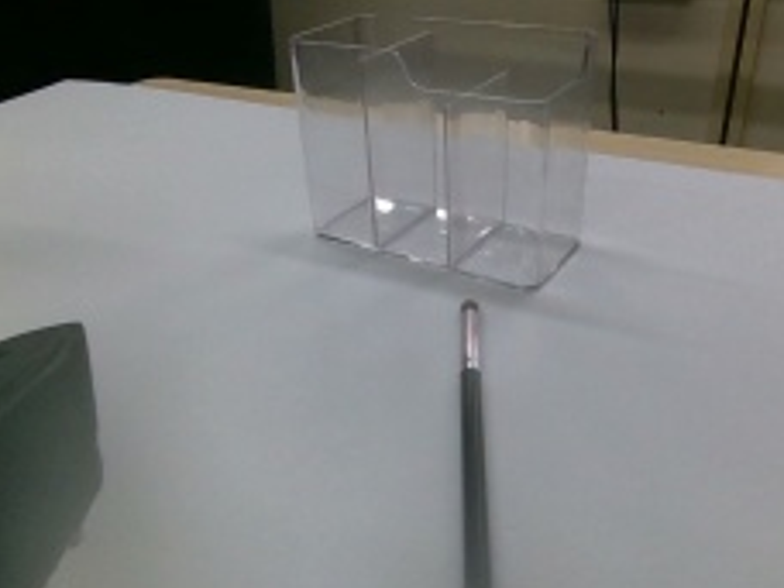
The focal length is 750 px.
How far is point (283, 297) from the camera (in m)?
0.34
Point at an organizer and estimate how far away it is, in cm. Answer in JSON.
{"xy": [445, 101], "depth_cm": 30.5}
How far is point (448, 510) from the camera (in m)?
0.22
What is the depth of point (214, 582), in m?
0.21
